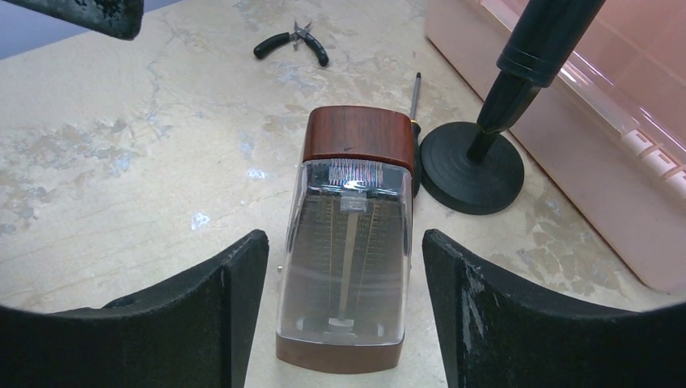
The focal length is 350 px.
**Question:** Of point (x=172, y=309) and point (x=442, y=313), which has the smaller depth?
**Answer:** point (x=172, y=309)

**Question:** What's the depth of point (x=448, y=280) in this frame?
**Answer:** 11.5 cm

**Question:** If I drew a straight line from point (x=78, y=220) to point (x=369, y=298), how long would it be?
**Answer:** 29.8 cm

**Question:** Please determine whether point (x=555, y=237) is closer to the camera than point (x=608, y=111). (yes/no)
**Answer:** no

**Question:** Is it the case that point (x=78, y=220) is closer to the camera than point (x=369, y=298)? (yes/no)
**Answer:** no

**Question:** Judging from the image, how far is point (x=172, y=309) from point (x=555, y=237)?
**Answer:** 34.7 cm

